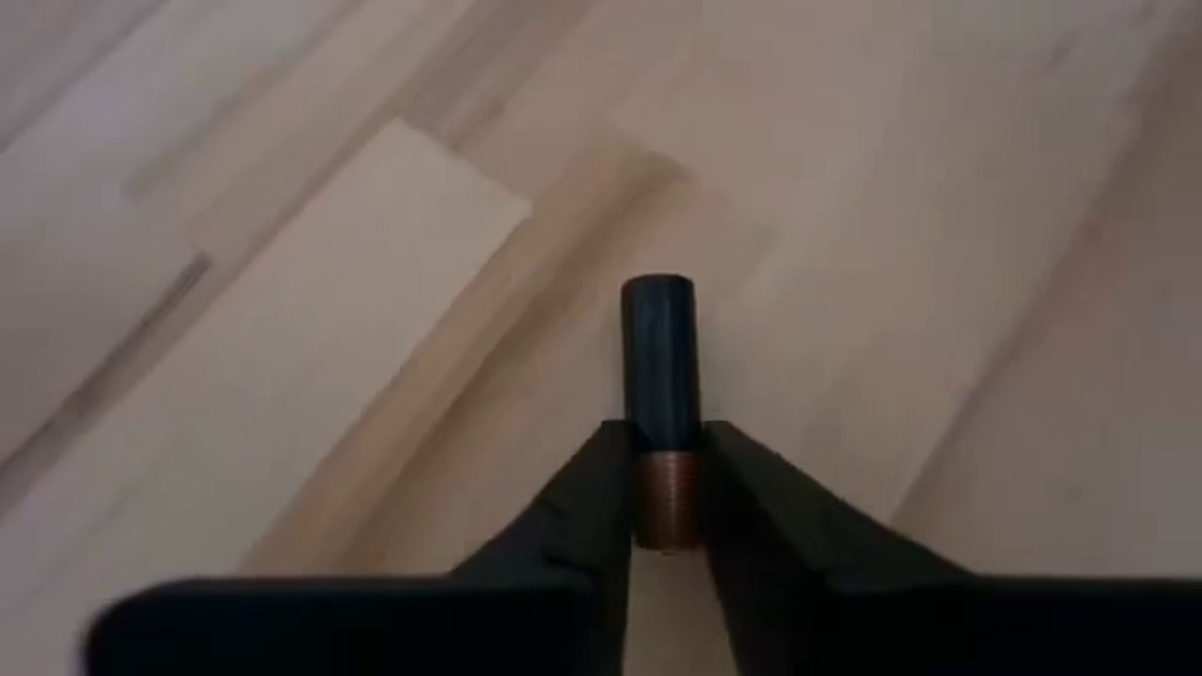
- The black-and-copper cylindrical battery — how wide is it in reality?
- 0.5 inches
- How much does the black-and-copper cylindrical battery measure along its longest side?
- around 1.8 inches
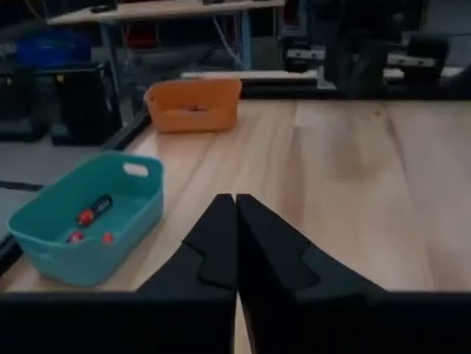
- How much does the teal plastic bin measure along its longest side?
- around 6.4 inches
